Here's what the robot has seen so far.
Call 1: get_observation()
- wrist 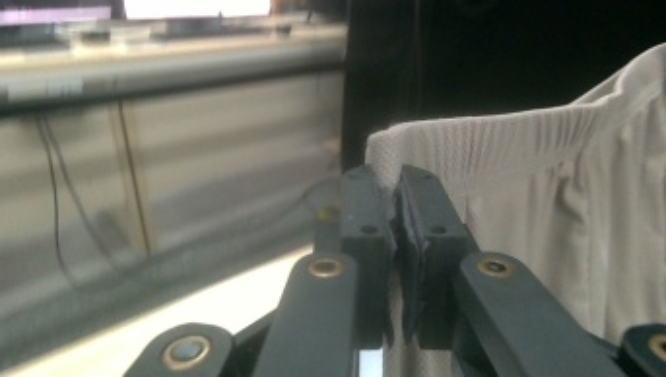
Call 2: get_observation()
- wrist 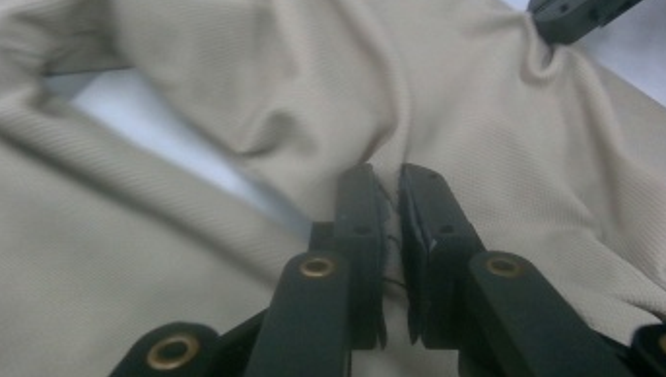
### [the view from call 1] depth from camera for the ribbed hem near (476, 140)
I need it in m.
0.13 m

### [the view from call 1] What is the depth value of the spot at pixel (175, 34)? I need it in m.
1.55 m

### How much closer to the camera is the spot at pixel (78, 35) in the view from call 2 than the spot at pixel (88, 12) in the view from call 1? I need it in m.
1.35 m

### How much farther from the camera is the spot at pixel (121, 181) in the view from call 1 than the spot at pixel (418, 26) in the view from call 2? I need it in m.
1.28 m

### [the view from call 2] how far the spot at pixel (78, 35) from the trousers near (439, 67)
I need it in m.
0.11 m

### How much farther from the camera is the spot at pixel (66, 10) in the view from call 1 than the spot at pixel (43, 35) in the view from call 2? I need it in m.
1.31 m

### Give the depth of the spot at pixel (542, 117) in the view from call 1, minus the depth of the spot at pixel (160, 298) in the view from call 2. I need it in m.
0.05 m

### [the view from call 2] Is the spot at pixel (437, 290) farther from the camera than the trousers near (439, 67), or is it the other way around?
the trousers near (439, 67)

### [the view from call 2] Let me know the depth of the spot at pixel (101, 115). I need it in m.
0.11 m

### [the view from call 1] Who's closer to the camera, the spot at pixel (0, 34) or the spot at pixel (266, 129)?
the spot at pixel (0, 34)

